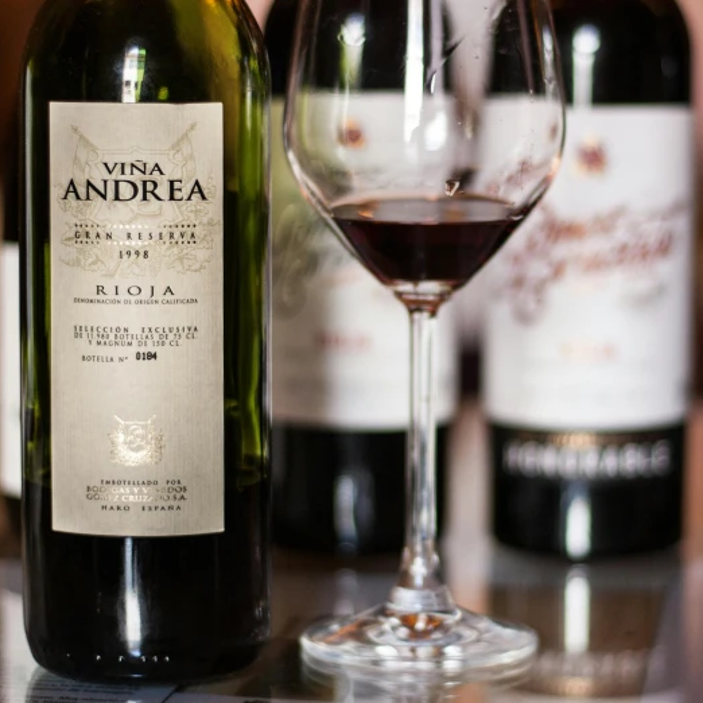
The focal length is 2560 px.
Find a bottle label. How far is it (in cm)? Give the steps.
Location: (138, 321)
Edges: (138, 107), (138, 535)
Size in the image = 535 - 107 = 428 px
True size ~ 12.5 cm
Depth = focal length * true size / size in the image = 2560 * 12.5 / 428 = 74.8 cm
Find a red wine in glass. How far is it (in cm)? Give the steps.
Location: (426, 236)
Edges: (345, 237), (512, 232)
Size in the image = sqrt((512 - 345)**2 + (237 - 232)**2) = 167 px
True size ~ 5.1 cm
Depth = focal length * true size / size in the image = 2560 * 5.1 / 167 = 78.2 cm
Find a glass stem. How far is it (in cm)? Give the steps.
Location: (422, 481)
Edges: (422, 306), (422, 610)
Size in the image = 610 - 306 = 304 px
True size ~ 9.6 cm
Depth = focal length * true size / size in the image = 2560 * 9.6 / 304 = 80.8 cm
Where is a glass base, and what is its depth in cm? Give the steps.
Location: (419, 643)
Edges: (300, 643), (538, 645)
Size in the image = sqrt((538 - 300)**2 + (645 - 643)**2) = 238 px
True size ~ 7.3 cm
Depth = focal length * true size / size in the image = 2560 * 7.3 / 238 = 78.5 cm
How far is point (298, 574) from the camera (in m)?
0.909
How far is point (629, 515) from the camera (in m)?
0.945
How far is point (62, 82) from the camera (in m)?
0.748
